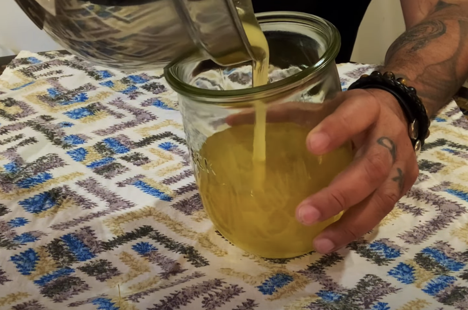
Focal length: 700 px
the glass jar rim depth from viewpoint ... 40.6 cm.
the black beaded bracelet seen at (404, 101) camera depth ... 50.2 cm.
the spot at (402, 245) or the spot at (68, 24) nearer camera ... The spot at (68, 24).
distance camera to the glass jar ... 46.4 cm.
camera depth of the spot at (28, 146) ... 62.5 cm.
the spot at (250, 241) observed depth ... 46.6 cm.
